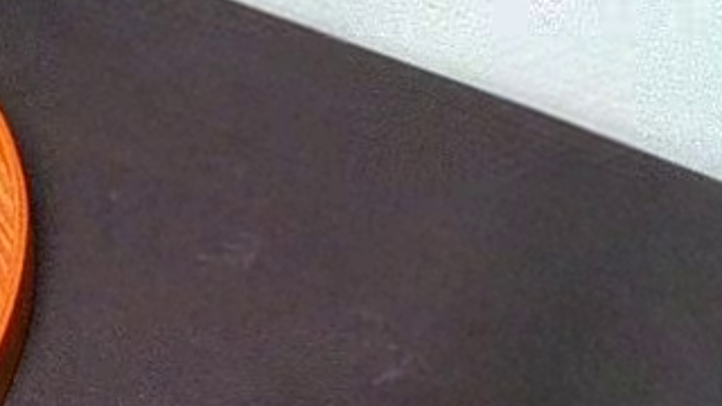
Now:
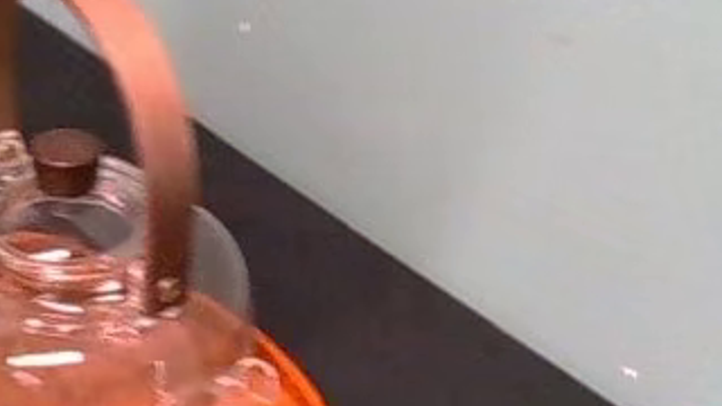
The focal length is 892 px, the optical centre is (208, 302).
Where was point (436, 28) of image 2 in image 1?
out of view
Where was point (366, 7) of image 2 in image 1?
out of view
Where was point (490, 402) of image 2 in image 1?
[164, 44]
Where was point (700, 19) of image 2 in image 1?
out of view
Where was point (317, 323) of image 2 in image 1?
out of view
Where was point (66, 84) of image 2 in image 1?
out of view
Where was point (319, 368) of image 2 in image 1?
out of view
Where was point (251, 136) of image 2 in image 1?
out of view
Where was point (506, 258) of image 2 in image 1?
out of view
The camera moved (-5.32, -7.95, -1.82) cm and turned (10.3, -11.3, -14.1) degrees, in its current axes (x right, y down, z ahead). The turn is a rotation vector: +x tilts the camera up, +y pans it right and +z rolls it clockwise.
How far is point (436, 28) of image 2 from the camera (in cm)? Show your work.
Match in image 1: out of view, so can't triangulate
Depth: about 42.3 cm
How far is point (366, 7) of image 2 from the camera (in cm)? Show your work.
Match in image 1: out of view, so can't triangulate
Depth: about 45.3 cm
